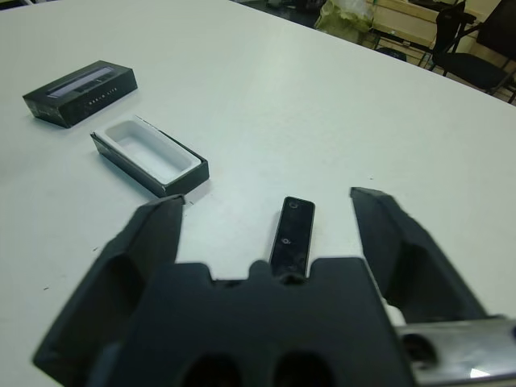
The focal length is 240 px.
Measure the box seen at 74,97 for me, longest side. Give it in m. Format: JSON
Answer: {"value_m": 0.12}
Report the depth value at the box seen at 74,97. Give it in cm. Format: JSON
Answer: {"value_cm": 25}
